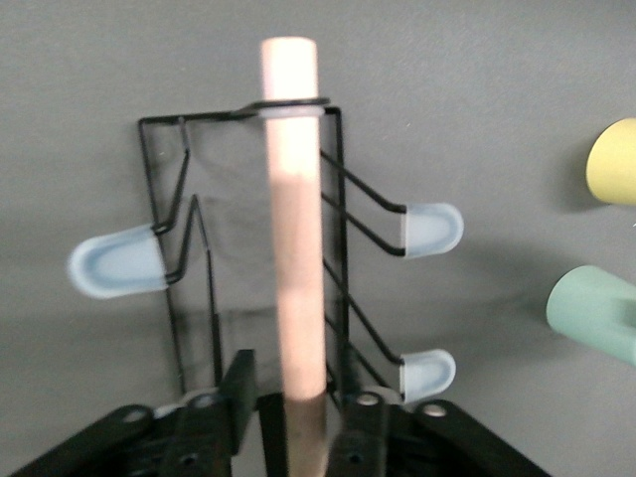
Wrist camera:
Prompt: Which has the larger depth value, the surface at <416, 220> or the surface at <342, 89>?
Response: the surface at <342, 89>

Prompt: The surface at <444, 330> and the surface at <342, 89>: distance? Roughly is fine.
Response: 23 centimetres

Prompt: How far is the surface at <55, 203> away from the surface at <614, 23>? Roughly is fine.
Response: 45 centimetres

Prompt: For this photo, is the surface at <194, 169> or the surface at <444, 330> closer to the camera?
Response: the surface at <194, 169>

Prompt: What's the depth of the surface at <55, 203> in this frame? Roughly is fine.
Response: 25 centimetres

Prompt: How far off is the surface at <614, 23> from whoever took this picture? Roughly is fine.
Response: 32 centimetres

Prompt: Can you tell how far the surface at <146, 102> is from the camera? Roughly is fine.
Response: 25 centimetres

